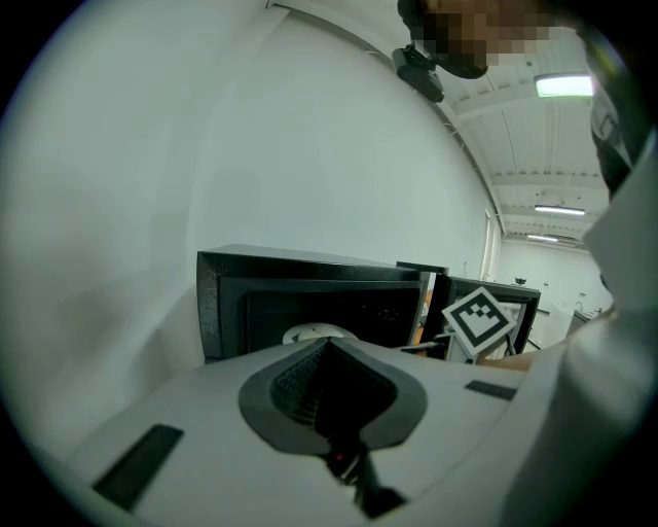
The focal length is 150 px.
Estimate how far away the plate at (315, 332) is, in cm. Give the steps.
Real span ≈ 13.4 cm
Opposite edges: (284, 334), (347, 329)
Apparent span = √((347 - 284)² + (334 - 329)²) = 63 px
Depth = focal length · real span / apparent span = 150 · 13.4 / 63 = 31.9 cm
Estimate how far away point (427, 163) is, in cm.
103.8
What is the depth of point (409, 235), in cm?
100.8
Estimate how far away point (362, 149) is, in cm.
73.8
